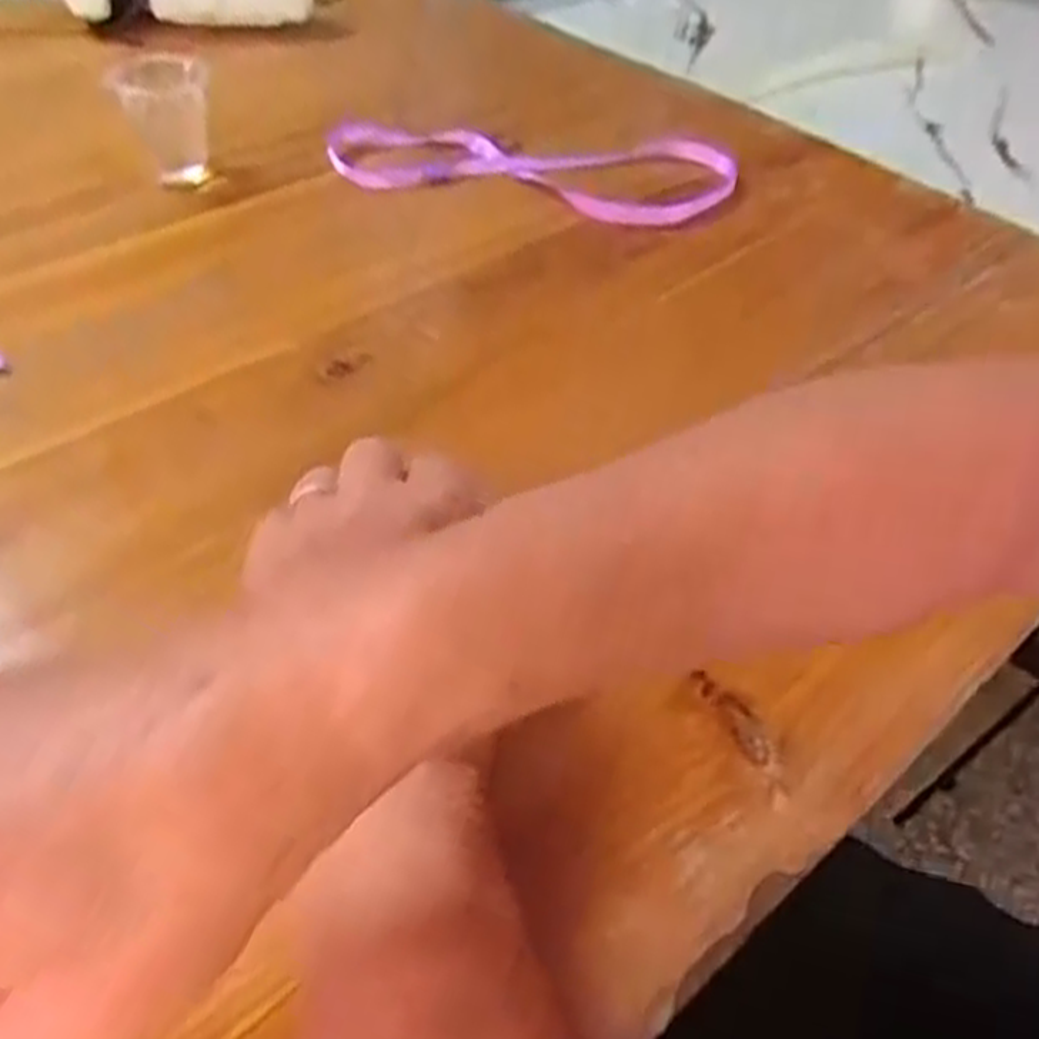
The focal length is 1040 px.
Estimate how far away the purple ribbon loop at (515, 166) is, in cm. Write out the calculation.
Edge pixels: (333, 166), (735, 187)
Real span ~ 23.3 cm
Span in pixels = sqrt((735 - 333)**2 + (187 - 166)**2) = 403 px
Depth = focal length * real span / span in pixels = 1040 * 23.3 / 403 = 60.1 cm
